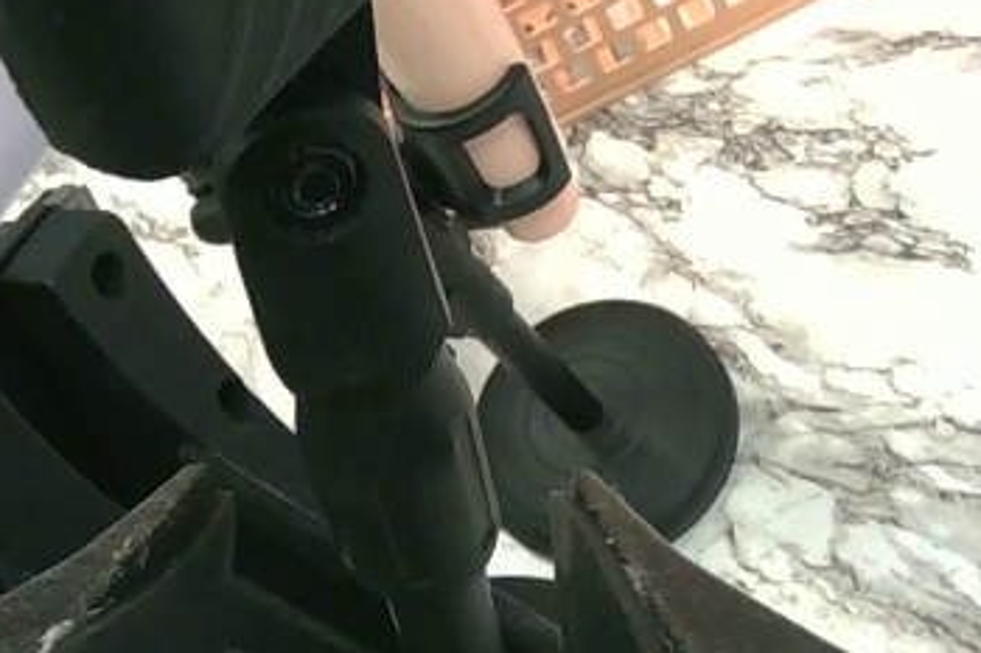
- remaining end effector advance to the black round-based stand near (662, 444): 16.7 cm
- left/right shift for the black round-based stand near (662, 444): right: 9.6 cm
